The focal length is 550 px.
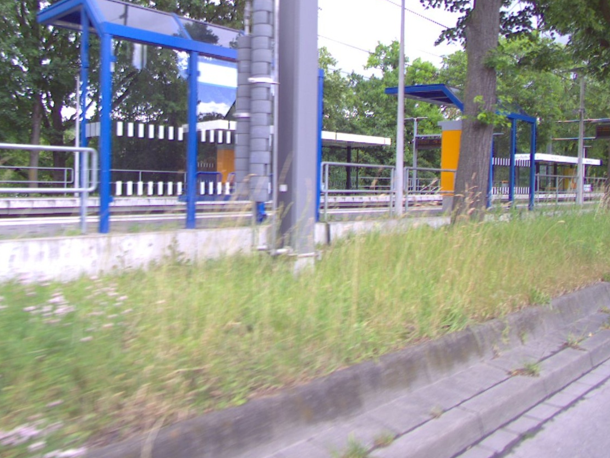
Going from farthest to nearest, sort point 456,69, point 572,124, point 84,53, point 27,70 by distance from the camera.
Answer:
point 572,124 > point 456,69 > point 27,70 > point 84,53

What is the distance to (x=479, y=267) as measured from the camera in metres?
5.73

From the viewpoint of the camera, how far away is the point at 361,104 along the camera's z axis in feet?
152

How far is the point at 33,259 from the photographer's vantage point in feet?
16.6

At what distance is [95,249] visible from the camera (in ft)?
18.1

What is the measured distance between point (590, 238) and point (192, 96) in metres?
5.33

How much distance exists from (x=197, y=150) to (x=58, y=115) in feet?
68.7

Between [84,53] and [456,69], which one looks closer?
[84,53]

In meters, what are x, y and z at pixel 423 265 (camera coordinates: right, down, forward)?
(1.20, 0.35, 5.94)

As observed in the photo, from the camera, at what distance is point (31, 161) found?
25957mm

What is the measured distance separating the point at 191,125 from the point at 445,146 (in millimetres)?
7187

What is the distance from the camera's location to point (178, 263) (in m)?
6.01

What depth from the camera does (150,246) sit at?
6.08 meters

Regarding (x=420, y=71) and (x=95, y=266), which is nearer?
(x=95, y=266)

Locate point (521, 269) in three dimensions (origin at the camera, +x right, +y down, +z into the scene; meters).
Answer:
(2.17, 0.38, 6.00)

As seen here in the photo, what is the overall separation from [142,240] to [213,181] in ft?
4.51

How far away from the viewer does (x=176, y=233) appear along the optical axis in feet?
20.7

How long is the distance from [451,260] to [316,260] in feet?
4.62

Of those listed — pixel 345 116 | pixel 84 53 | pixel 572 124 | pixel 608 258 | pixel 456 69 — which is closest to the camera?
pixel 84 53

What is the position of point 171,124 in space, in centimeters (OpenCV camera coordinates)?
(-162, -121, 639)

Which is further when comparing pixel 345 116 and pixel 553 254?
pixel 345 116

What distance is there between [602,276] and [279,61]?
4552mm

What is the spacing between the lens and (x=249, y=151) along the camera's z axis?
5656mm
